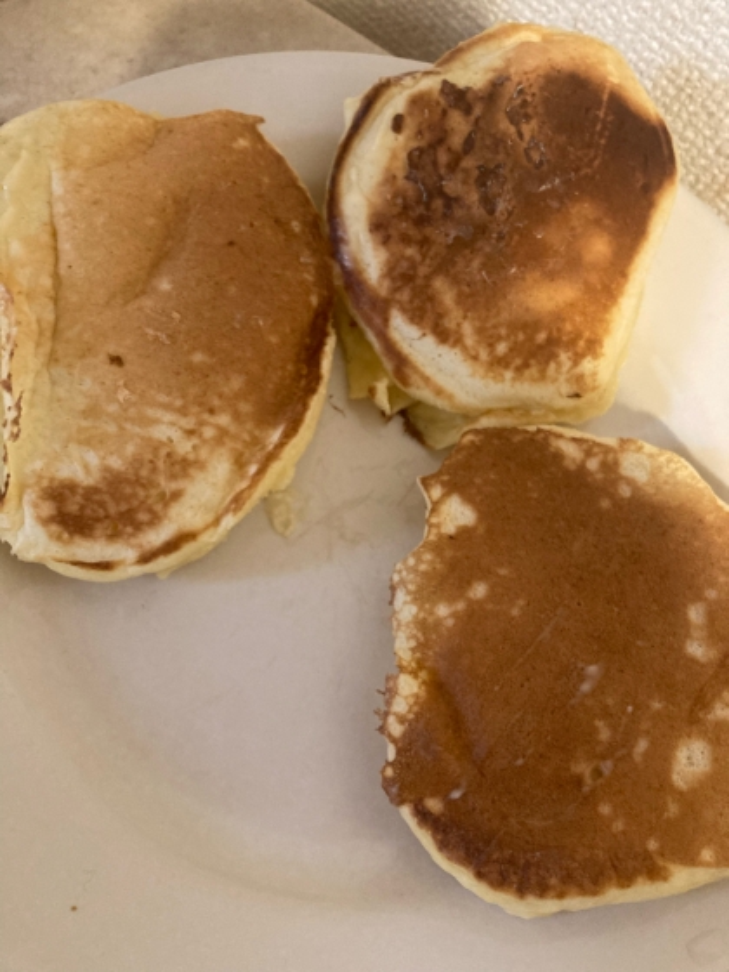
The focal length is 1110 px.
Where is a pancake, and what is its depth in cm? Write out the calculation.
Position in the image: (499, 229)
Endpoints: (436, 445), (554, 32)
Size in the image = sqrt((554 - 436)^2 + (445 - 32)^2) = 430 px
Physical size: about 9.0 cm
Depth = focal length * physical size / size in the image = 1110 * 9.0 / 430 = 23.2 cm
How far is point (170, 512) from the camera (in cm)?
21.7
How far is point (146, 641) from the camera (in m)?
0.229
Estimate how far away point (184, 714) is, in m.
0.227
